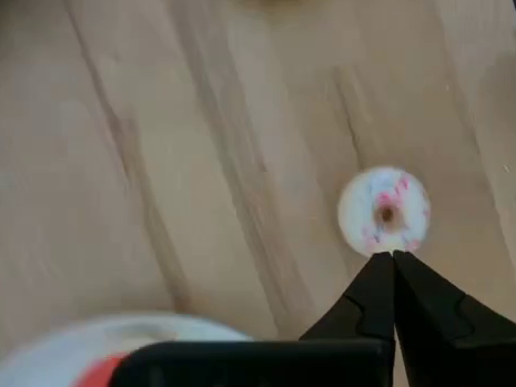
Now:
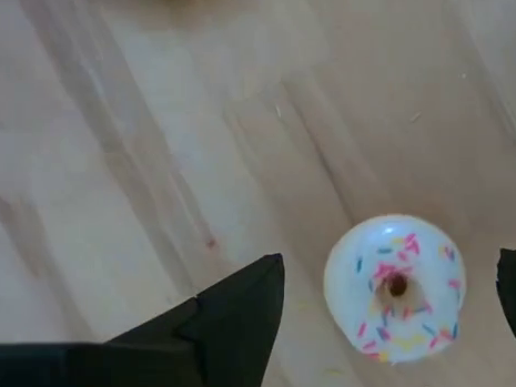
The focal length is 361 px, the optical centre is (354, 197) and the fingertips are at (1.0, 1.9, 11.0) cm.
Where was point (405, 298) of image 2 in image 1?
[391, 221]
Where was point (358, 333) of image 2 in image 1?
[363, 233]
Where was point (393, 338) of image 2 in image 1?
[381, 243]
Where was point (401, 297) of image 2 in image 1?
[388, 220]
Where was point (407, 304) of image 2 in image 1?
[392, 224]
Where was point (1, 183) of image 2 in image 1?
[116, 102]
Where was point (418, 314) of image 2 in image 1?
[399, 229]
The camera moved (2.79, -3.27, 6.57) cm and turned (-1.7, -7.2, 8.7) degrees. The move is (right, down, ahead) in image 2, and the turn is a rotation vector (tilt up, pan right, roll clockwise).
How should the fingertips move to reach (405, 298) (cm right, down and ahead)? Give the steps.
In image 1: (391, 221)
Lens distortion: small
With the camera's turn undone = (391, 221) rotated by (1.7, 7.2, -8.7) degrees = (440, 201)
Parallax in y = 201 - 298 = -97 px
Pixels from centre = 201 - 197 = 4 px
Depth = (focal length * move down - pixels from centre * move ahead) / parallax = (361 * (-3.27) - 4 * 6.57) / (-97) = (-1180.47 - 26.28) / (-97) = -1206.75 / (-97) = 12.4 cm
Right of the camera = (x - centre x) * depth / focal length = (405 - 354) * 12.4 / 361 = 1.8 cm
Down from the camera = (y - centre y) * depth / focal length = (298 - 197) * 12.4 / 361 = 3.5 cm
From the fingertips = (right, down, depth) - fingertips = (1.8, 3.5, 12.4) - (1.0, 1.9, 11.0) = (0.8, 1.6, 1.4) cm
Between the fingers? no
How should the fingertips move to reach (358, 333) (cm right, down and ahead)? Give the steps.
In image 1: (363, 233)
Lens distortion: small
With the camera's turn undone = (363, 233) rotated by (1.7, 7.2, -8.7) degrees = (413, 217)
Parallax in y = 217 - 333 = -116 px
Pixels from centre = 217 - 197 = 20 px
Depth = (focal length * move down - pixels from centre * move ahead) / parallax = (361 * (-3.27) - 20 * 6.57) / (-116) = (-1180.47 - 131.4) / (-116) = -1311.87 / (-116) = 11.3 cm
Right of the camera = (x - centre x) * depth / focal length = (358 - 354) * 11.3 / 361 = 0.1 cm
Down from the camera = (y - centre y) * depth / focal length = (333 - 197) * 11.3 / 361 = 4.3 cm
From the fingertips = (right, down, depth) - fingertips = (0.1, 4.3, 11.3) - (1.0, 1.9, 11.0) = (-0.9, 2.4, 0.3) cm
Between the fingers? no
